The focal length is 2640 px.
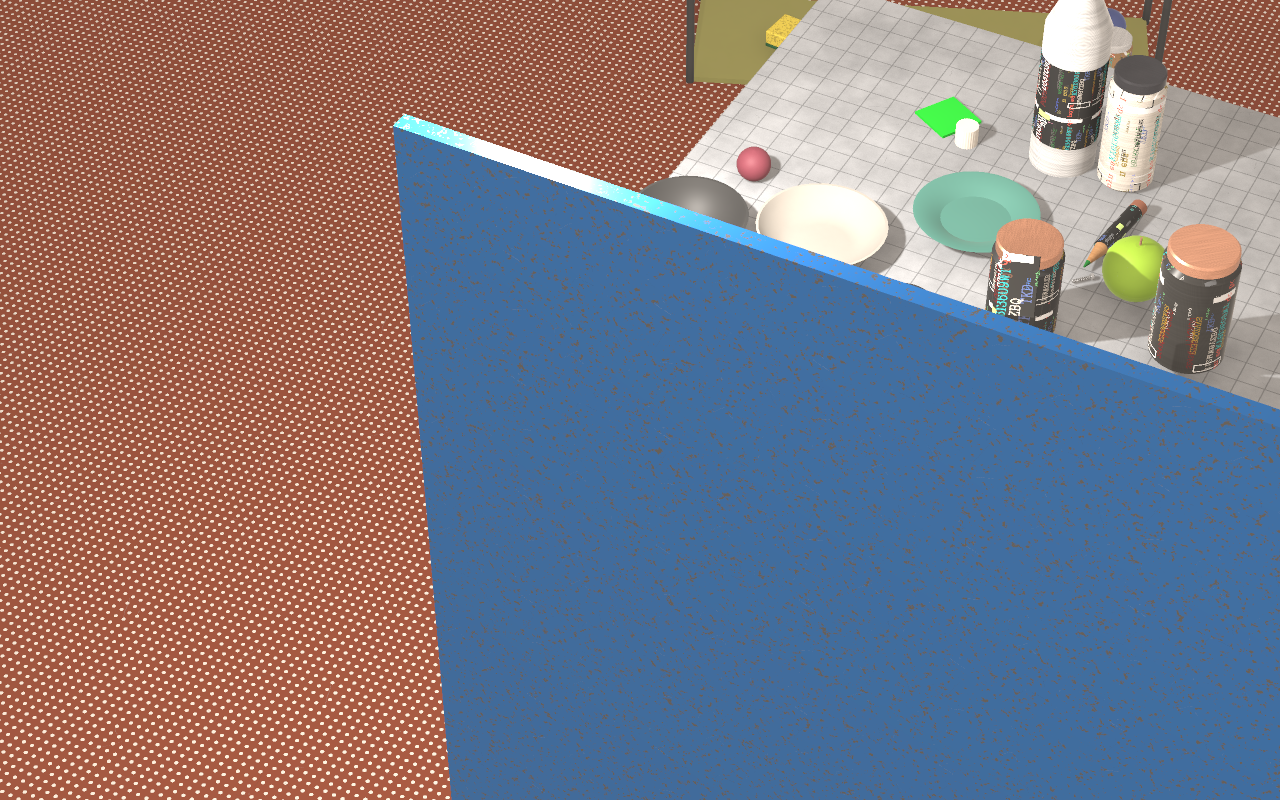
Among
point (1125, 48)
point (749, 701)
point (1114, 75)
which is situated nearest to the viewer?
point (749, 701)

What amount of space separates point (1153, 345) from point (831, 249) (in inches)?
14.82

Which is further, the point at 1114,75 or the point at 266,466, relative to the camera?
the point at 266,466

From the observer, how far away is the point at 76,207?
4.42 meters

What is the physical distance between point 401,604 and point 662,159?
3.557 ft

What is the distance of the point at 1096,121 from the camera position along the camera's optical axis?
3.00m

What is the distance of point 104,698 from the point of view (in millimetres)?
3647

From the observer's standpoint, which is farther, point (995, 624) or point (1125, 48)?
point (1125, 48)

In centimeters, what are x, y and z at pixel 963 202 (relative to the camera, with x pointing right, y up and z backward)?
(36.7, 22.4, -299.9)

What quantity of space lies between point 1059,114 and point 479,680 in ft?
2.98

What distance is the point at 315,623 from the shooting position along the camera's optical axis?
374.5cm

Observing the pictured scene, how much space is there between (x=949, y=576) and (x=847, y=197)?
0.67m

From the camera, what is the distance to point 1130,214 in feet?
9.71

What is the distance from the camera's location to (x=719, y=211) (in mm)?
2971

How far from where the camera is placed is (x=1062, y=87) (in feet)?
9.69

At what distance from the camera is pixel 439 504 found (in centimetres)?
275.0

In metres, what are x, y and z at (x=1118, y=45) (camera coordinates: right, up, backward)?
(0.826, 0.612, -4.559)
